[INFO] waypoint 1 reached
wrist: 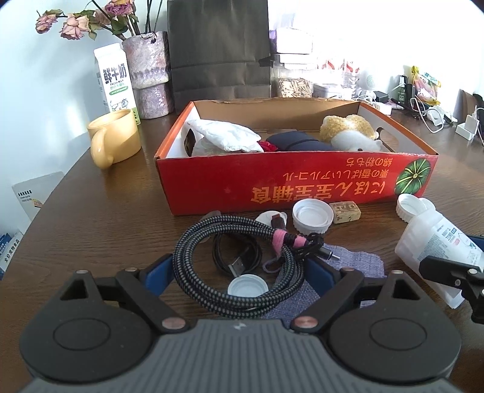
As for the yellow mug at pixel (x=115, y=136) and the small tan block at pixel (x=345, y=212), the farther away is the yellow mug.
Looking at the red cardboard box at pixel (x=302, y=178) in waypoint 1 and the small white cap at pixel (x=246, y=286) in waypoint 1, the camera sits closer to the small white cap.
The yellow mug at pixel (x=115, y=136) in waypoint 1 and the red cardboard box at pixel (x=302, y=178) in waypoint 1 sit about 31.1 cm from each other.
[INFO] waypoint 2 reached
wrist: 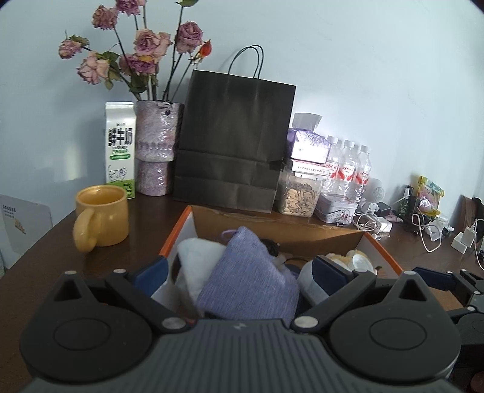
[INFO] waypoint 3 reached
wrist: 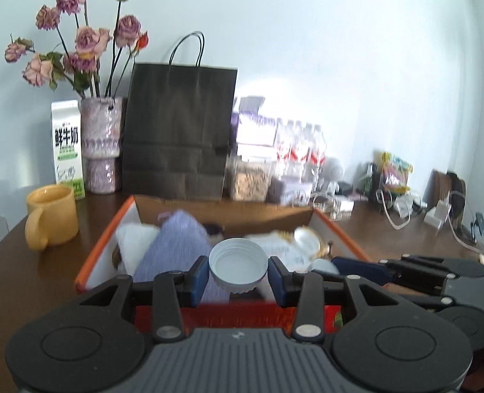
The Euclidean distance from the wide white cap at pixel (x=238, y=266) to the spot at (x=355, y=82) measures 80.5 cm.
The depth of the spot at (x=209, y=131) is 54.6 cm.
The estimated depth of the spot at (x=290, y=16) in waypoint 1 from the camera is 42.2 cm.
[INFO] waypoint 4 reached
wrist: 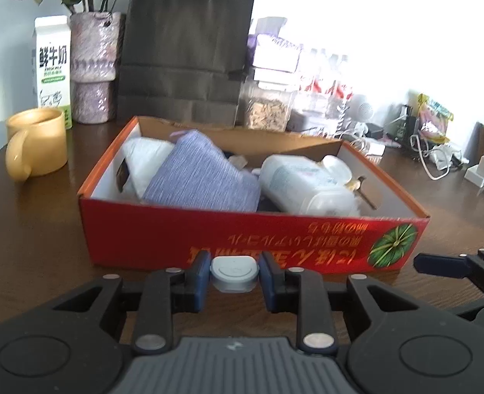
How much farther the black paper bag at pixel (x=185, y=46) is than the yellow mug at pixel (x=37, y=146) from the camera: 20.3 cm.
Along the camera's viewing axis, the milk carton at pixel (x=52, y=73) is 42.0 cm out.
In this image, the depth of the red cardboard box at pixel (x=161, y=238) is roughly 21.4 cm.
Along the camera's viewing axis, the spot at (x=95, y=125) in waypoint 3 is 46.0 cm out.
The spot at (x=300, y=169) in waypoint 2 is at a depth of 50.7 cm.
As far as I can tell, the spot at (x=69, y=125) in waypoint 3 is 41.3 cm from the camera.
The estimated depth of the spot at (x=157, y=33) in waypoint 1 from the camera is 41.7 cm.
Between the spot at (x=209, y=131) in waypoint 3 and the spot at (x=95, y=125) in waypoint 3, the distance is 27.5 cm.
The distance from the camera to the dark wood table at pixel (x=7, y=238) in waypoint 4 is 22.2 cm.
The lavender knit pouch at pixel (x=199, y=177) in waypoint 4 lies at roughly 25.7 cm from the camera.
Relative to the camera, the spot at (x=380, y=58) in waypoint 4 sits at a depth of 70.0 cm.
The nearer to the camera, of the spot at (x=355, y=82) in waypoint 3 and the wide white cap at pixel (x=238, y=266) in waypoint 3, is the wide white cap at pixel (x=238, y=266) in waypoint 3.
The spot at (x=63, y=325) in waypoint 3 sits 4.8 cm from the camera.
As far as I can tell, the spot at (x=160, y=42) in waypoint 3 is 52.8 cm from the camera.
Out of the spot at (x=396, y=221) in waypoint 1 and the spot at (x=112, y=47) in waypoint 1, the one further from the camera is the spot at (x=112, y=47) in waypoint 1.
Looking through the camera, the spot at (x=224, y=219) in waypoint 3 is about 40.4 cm away.
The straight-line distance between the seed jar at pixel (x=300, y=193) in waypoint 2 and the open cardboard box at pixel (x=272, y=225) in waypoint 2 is 22.3 cm.
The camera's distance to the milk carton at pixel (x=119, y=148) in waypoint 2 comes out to 45.1 cm.
